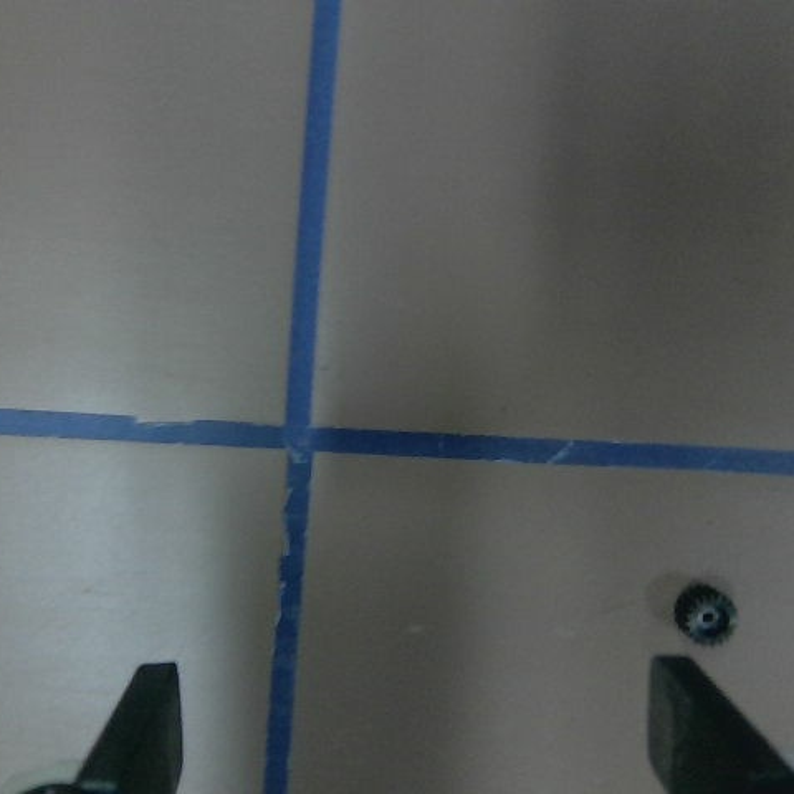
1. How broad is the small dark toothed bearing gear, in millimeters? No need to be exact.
~28 mm
